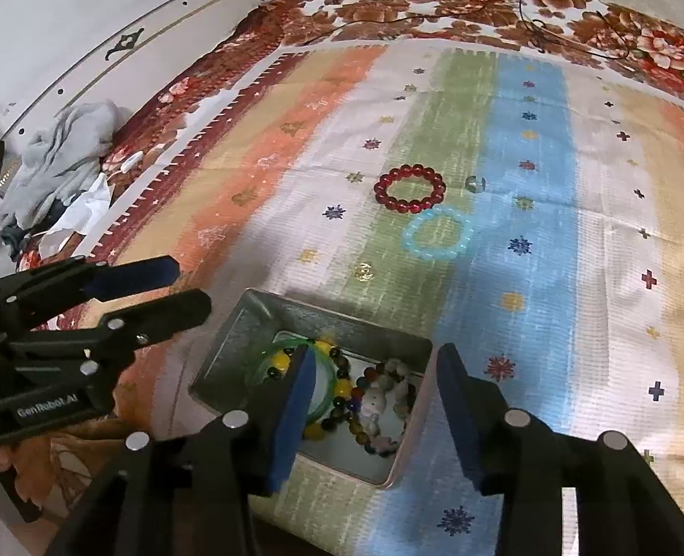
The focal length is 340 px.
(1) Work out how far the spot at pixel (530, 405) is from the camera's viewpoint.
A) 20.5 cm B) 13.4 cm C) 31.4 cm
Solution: A)
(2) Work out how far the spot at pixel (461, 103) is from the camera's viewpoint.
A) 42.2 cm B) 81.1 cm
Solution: A)
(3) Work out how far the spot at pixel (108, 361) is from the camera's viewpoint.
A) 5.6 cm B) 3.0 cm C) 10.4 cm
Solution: C)
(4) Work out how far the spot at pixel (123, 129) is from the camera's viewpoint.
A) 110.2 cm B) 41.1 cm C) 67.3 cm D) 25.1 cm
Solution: C)
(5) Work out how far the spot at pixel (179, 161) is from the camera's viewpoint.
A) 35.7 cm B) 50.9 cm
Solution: B)
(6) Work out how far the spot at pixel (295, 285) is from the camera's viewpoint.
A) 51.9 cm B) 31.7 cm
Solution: B)
